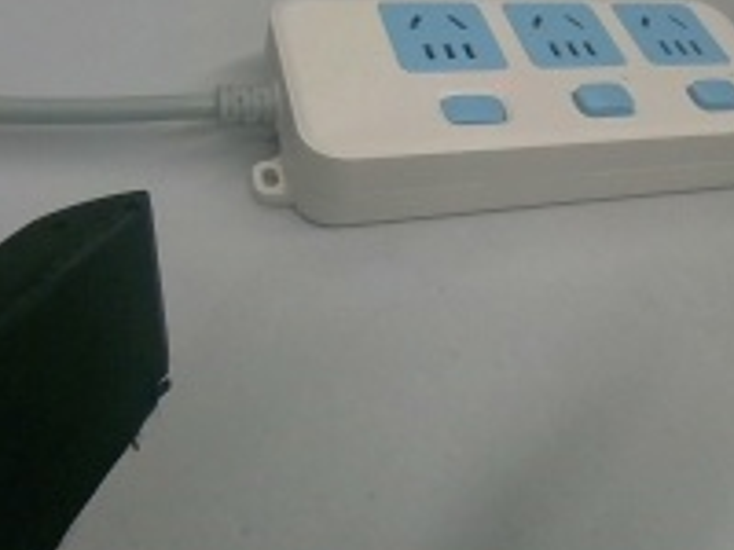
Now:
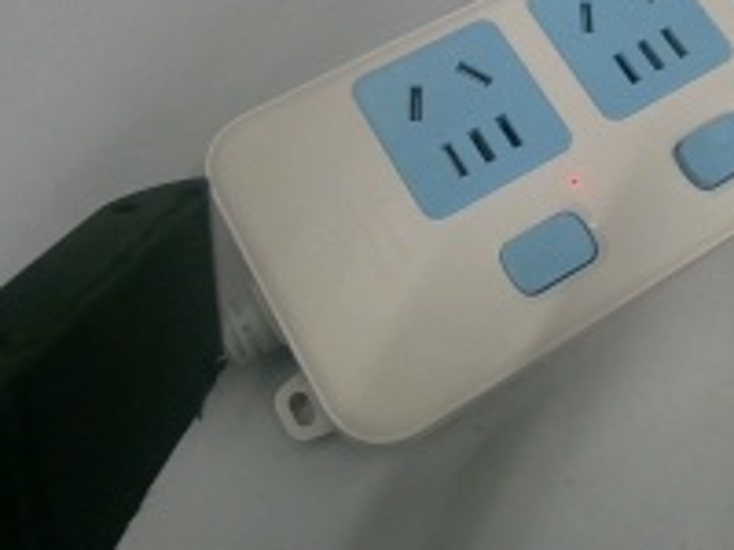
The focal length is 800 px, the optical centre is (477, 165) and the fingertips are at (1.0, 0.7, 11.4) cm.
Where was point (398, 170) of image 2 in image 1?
[392, 44]
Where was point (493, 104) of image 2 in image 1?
[463, 37]
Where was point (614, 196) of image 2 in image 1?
[526, 99]
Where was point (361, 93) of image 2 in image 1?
[382, 8]
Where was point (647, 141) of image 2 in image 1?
[556, 83]
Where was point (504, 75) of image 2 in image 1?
[475, 28]
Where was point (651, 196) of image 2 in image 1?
[550, 107]
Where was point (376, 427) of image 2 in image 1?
[330, 148]
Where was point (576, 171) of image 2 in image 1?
[505, 81]
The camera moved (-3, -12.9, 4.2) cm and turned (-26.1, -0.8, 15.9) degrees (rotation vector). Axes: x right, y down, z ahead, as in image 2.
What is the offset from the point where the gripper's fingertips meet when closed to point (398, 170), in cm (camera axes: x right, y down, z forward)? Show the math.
Same point in image 1: (392, 44)
Lens distortion: small
Without the rotation = (392, 44) rotated by (26.1, 0.8, -15.9) degrees = (295, -347)
Shift in y = -347 - 170 = -517 px
Pixels from centre = -347 - 165 = -512 px
Depth = (focal length * move down - pixels from centre * move ahead) / shift = (800 * (-12.9) - (-512) * 4.2) / (-517) = (-10320 - (-2150.4)) / (-517) = -8169.6 / (-517) = 15.8 cm
Right of the camera = (x - centre x) * depth / focal length = (398 - 477) * 15.8 / 800 = -1.6 cm
Down from the camera = (y - centre y) * depth / focal length = (170 - 165) * 15.8 / 800 = 0.1 cm
From the fingertips = (right, down, depth) - fingertips = (-1.6, 0.1, 15.8) - (1.0, 0.7, 11.4) = (-2.6, -0.6, 4.4) cm
Between the fingers? no
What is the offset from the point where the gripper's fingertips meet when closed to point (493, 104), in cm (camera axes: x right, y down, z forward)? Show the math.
Same point in image 1: (463, 37)
Lens distortion: small
Without the rotation = (463, 37) rotated by (26.1, 0.8, -15.9) degrees = (373, -383)
Shift in y = -383 - 104 = -487 px
Pixels from centre = -383 - 165 = -548 px
Depth = (focal length * move down - pixels from centre * move ahead) / shift = (800 * (-12.9) - (-548) * 4.2) / (-487) = (-10320 - (-2301.6)) / (-487) = -8018.4 / (-487) = 16.5 cm
Right of the camera = (x - centre x) * depth / focal length = (493 - 477) * 16.5 / 800 = 0.3 cm
Down from the camera = (y - centre y) * depth / focal length = (104 - 165) * 16.5 / 800 = -1.3 cm
From the fingertips = (right, down, depth) - fingertips = (0.3, -1.3, 16.5) - (1.0, 0.7, 11.4) = (-0.7, -2.0, 5.1) cm
Between the fingers? no
